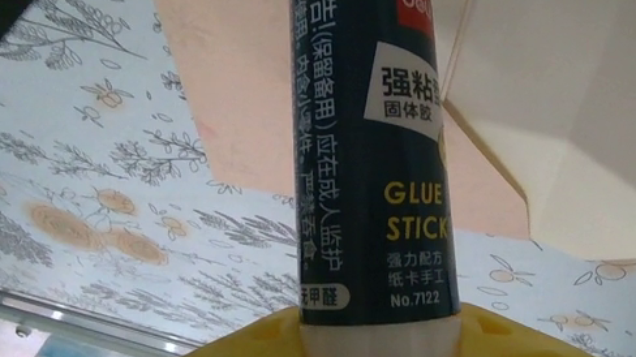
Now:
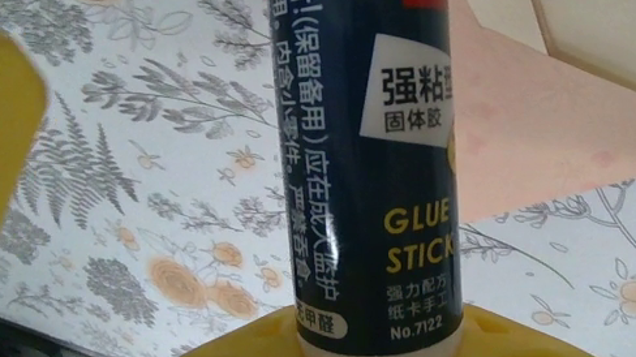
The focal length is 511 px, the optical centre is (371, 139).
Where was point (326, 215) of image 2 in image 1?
moved
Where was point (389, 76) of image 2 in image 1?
moved
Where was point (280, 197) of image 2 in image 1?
[170, 145]
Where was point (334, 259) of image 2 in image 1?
moved
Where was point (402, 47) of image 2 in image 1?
moved
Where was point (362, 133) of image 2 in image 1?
moved
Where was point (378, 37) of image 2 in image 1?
moved
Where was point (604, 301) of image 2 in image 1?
[577, 263]
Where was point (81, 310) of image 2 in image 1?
out of view
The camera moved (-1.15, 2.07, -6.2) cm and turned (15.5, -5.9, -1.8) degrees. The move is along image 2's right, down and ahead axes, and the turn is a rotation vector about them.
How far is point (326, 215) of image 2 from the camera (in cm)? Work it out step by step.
Same point in image 1: it moved, so can't triangulate
Depth by eye ≈ 6.4 cm
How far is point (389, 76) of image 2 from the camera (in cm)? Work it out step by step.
Same point in image 1: it moved, so can't triangulate
Depth by eye ≈ 6.1 cm
